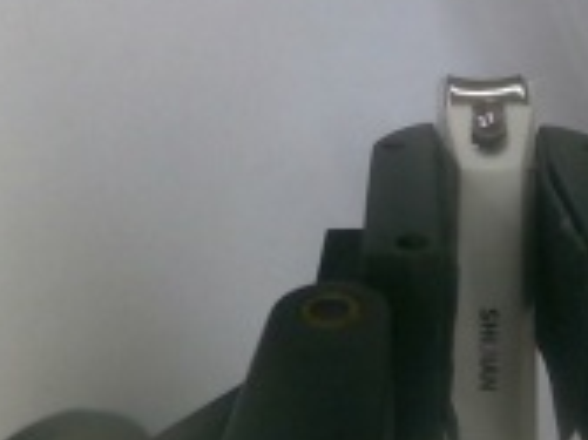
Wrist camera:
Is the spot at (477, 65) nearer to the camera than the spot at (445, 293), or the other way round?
The spot at (445, 293).

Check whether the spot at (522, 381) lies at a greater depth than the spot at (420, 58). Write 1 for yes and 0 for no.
0

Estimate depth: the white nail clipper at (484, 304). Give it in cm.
9.0 cm.

